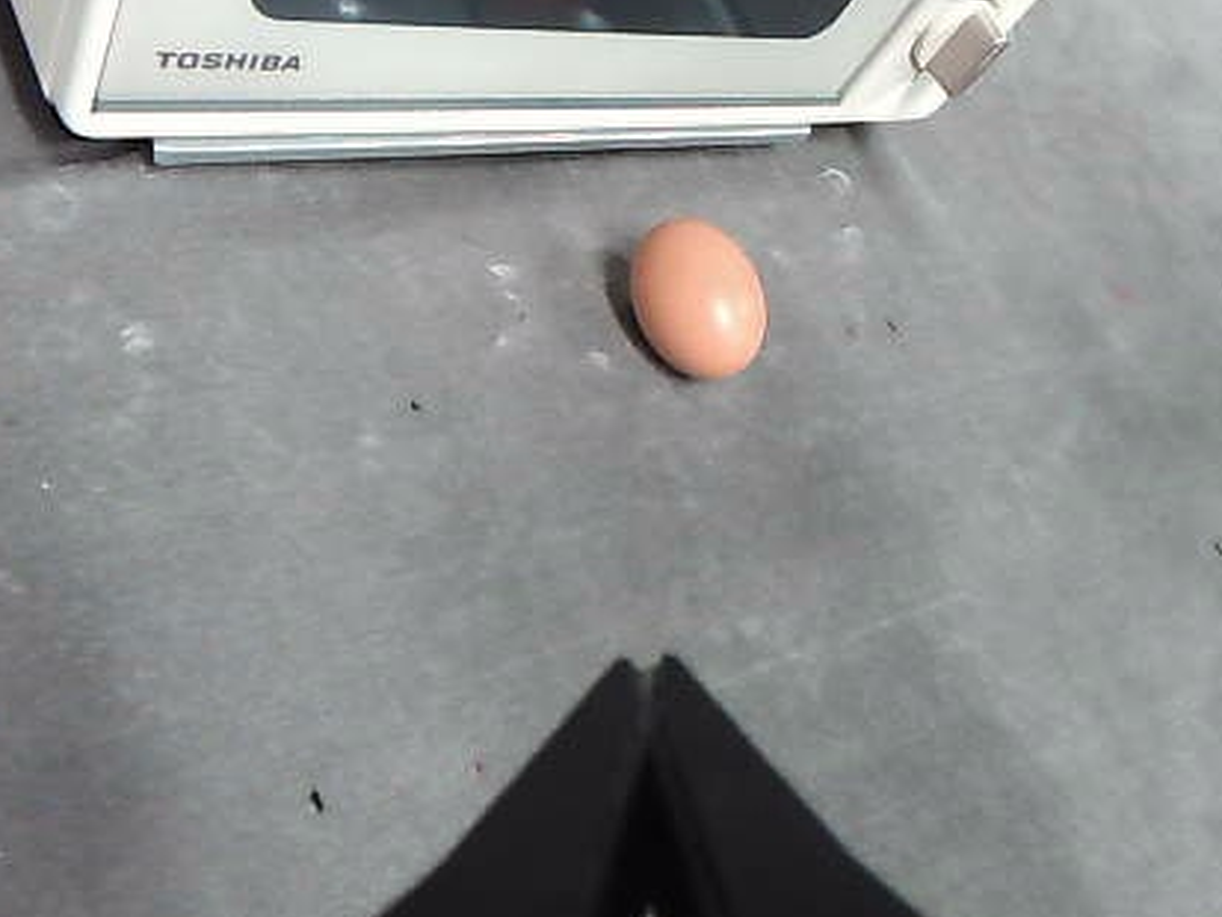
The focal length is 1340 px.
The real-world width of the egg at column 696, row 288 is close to 4.6 centimeters.
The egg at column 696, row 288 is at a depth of 45.2 centimeters.
